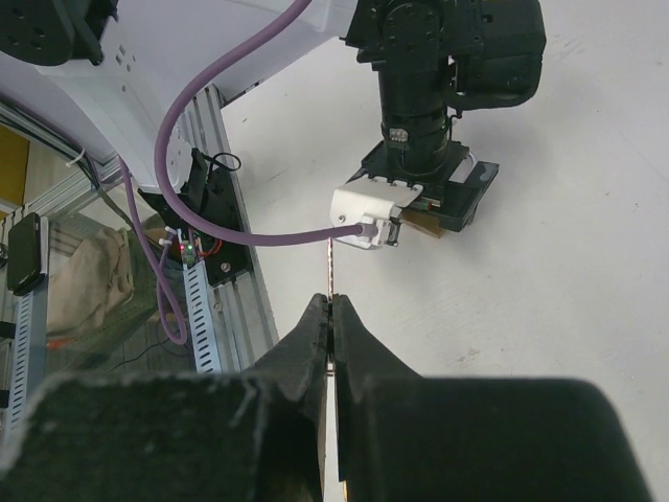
From this vantage point, how far off is the spot at (348, 257)?
0.506 m
So how far away from us is the spot at (401, 292) in this picture?
0.462 m
Is the separation between the spot at (39, 48) and the camera under 0.2 m? Reply YES or NO.
NO
What is the distance between the camera and the spot at (127, 96)?
0.345 m
How far from the camera would you say the spot at (517, 128) is?
0.480 m
Which has the lower depth value, the spot at (435, 48) or the spot at (444, 146)?
the spot at (435, 48)
The spot at (39, 48) to the spot at (517, 128), how far?
0.466 m
